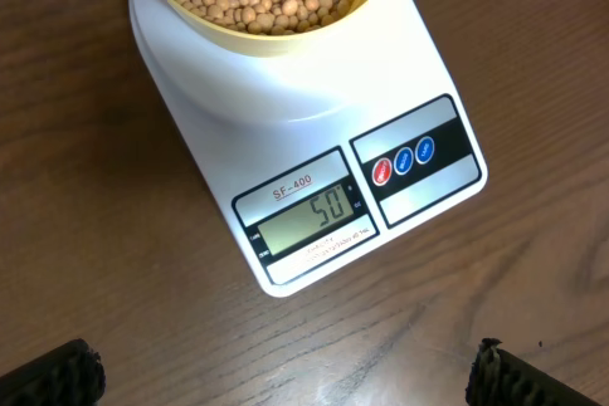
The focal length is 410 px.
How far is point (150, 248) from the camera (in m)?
0.231
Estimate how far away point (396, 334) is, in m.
0.249
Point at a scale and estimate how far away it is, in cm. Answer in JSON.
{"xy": [301, 115], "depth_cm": 20.8}
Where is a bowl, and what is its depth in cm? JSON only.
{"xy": [264, 49], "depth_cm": 18.3}
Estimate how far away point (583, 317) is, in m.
0.267
